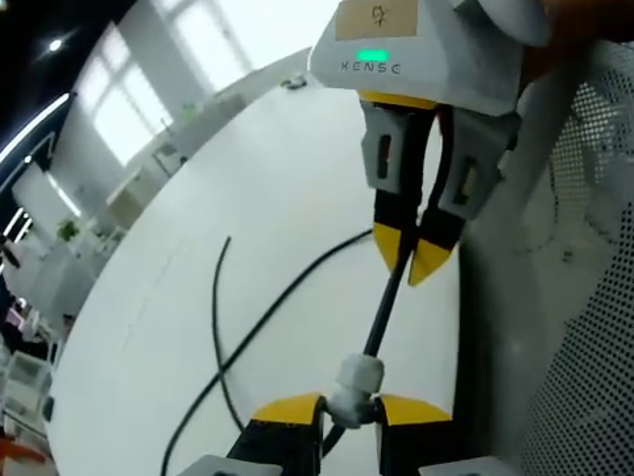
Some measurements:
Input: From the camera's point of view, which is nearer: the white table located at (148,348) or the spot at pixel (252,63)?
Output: the white table located at (148,348)
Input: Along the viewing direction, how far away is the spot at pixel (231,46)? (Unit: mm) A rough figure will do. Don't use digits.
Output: two thousand one hundred ninety-seven millimetres
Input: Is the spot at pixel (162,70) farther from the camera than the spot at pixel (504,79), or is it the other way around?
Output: the spot at pixel (162,70)
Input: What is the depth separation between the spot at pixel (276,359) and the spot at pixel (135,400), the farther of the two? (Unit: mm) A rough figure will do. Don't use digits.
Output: fifty millimetres
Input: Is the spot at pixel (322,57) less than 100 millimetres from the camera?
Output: yes
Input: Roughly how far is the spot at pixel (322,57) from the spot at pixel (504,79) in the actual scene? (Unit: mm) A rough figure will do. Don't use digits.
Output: fifty-two millimetres
